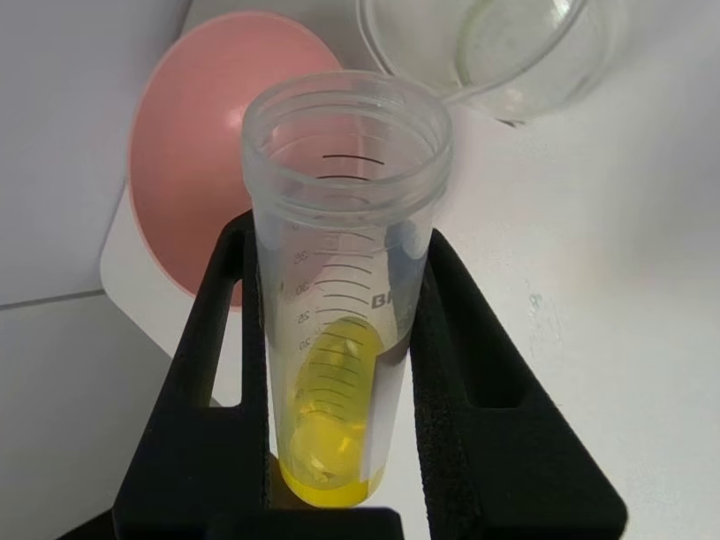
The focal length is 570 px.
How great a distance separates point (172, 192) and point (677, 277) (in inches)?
10.47

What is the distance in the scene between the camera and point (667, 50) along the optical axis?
272mm

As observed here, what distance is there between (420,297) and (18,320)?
402 millimetres

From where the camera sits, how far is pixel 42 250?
38.6 centimetres

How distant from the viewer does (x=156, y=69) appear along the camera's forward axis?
29.6cm

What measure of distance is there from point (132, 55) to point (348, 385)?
1.093ft

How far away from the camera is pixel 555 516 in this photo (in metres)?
0.067

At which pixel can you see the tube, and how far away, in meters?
[340, 318], 0.103 meters

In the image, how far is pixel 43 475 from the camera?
554 millimetres

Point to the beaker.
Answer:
(491, 28)

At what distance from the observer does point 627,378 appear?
0.965 ft

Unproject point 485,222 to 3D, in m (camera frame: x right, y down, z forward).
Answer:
(0.065, -0.026, 0.315)

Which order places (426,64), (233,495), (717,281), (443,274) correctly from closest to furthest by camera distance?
1. (233,495)
2. (443,274)
3. (717,281)
4. (426,64)

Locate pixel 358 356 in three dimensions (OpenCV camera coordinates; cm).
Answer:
(-0.1, 1.6, 10.9)

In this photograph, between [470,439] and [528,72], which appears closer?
[470,439]

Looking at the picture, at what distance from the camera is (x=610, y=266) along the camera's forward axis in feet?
0.959

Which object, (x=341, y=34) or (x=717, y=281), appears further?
(x=341, y=34)

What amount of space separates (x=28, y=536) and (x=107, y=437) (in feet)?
0.441

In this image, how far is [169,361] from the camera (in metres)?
0.640
